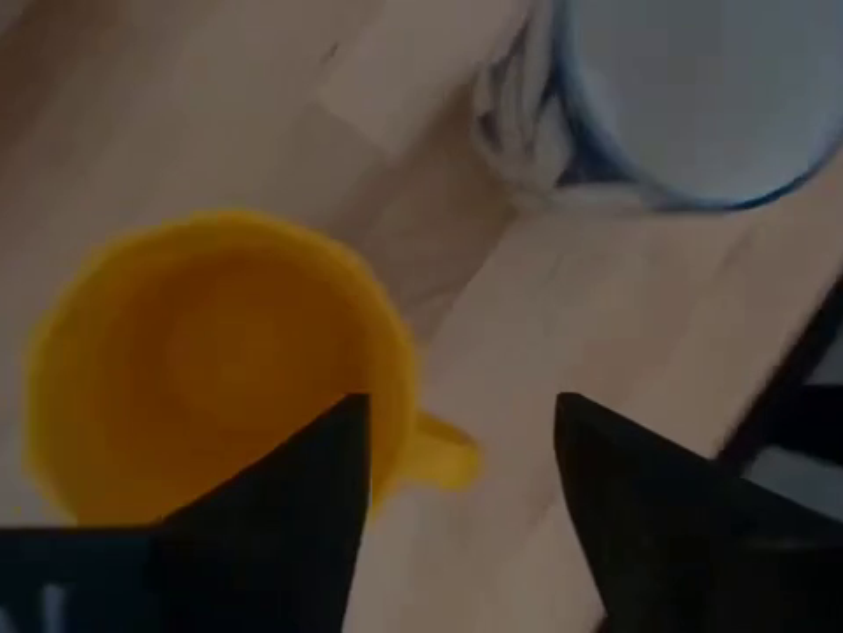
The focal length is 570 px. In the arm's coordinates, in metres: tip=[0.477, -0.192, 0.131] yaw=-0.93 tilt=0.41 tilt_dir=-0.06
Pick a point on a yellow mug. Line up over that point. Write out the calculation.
Yellow mug: at (213, 359)
Going straight down, the gripper lands at: (425, 395)
Gap right in the image ≈ -0.055 m
Gap up in the image ≈ 0.003 m
Image right, in the arm's axes = (cos(yaw), sin(yaw)) = (cos(-0.93), sin(-0.93)) = (0.598, -0.802)
Image up, in the arm's axes = (-sin(yaw), cos(yaw)) = (0.802, 0.598)
Move = gap right × image right + gap up × image up = -0.055 × (0.598, -0.802) + 0.003 × (0.802, 0.598) = (-0.030, 0.046) m
New position = tip + move = (0.477, -0.192) + (-0.030, 0.046) = (0.447, -0.146) m
Distance to move = √((-0.030)² + 0.046²) = 0.055 m
Already lined up (within 0.02 m)? 0.055 ≥ 0.02, so no
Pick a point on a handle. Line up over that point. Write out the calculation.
Handle: at (441, 452)
Going straight down, the gripper lands at: (425, 395)
Gap right in the image ≈ 0.009 m
Gap up in the image ≈ -0.018 m
Image right, in the arm's axes = (cos(yaw), sin(yaw)) = (cos(-0.93), sin(-0.93)) = (0.598, -0.802)
Image up, in the arm's axes = (-sin(yaw), cos(yaw)) = (0.802, 0.598)
Move = gap right × image right + gap up × image up = 0.009 × (0.598, -0.802) + (-0.018) × (0.802, 0.598) = (-0.009, -0.018) m
New position = tip + move = (0.477, -0.192) + (-0.009, -0.018) = (0.468, -0.210) m
Distance to move = √((-0.009)² + (-0.018)²) = 0.02012 m
Already lined up (within 0.02 m)? 0.02012 ≥ 0.02, so no
